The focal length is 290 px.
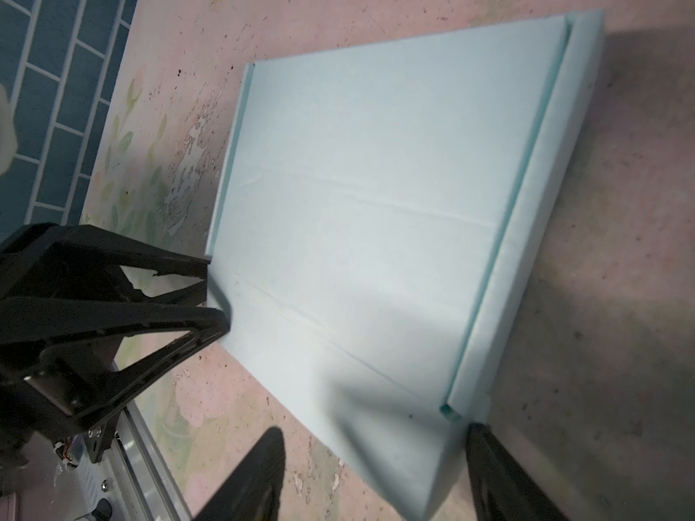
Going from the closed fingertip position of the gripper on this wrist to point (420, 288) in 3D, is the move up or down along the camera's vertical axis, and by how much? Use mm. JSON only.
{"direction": "up", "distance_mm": 46}

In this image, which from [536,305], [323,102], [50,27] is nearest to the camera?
[536,305]

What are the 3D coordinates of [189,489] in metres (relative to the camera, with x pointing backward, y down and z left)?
(-0.224, 0.161, 0.118)

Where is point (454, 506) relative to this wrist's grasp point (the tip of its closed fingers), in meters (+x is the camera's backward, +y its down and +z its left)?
(-0.018, 0.037, -0.036)

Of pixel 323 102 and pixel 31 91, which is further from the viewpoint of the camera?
pixel 31 91

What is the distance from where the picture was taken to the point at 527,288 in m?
0.11

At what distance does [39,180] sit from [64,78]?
0.16 meters

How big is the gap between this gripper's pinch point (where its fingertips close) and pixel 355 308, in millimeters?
40

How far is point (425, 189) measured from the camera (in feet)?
0.30

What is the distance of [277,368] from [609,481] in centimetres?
12.6

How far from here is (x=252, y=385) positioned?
196mm

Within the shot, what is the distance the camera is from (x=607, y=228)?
95 mm

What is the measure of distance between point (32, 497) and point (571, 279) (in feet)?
2.39

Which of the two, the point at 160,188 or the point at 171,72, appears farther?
the point at 171,72

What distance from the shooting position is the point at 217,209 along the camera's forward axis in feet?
0.56

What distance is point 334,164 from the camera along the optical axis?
0.391 feet

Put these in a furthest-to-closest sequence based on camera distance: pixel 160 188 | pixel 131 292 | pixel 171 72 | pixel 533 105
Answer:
pixel 171 72 > pixel 160 188 > pixel 131 292 > pixel 533 105

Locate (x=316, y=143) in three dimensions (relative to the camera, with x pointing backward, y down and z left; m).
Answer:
(-0.128, -0.046, 0.013)

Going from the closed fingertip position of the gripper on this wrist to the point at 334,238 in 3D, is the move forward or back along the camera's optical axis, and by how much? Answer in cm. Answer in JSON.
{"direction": "forward", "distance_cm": 2.3}

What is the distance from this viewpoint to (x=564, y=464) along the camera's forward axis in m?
0.09

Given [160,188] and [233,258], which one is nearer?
[233,258]

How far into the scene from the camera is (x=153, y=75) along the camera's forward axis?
400mm

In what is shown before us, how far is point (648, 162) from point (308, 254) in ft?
0.40

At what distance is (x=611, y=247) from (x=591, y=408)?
51 mm

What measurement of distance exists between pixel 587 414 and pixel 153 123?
1.544 ft

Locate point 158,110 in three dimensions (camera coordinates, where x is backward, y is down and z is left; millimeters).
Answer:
(-373, -165, 221)

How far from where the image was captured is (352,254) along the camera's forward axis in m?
0.11
